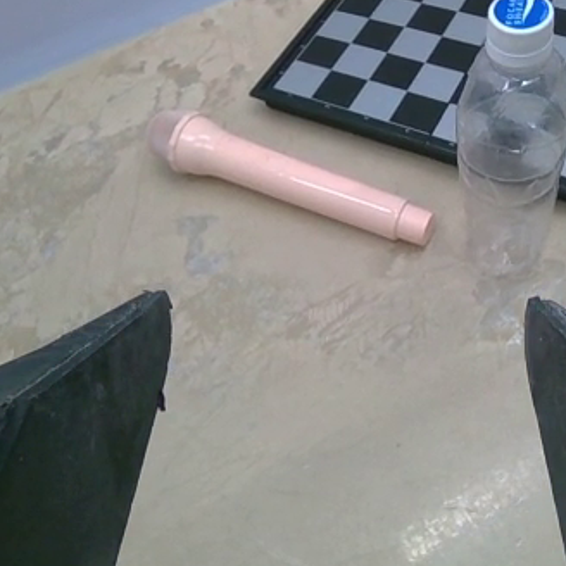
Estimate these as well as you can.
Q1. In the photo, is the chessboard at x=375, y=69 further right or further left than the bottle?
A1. Left

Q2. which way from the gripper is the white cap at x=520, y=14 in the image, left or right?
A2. Right

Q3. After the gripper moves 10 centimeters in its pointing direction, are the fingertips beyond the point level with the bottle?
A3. No

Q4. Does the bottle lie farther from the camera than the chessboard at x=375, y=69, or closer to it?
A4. Closer

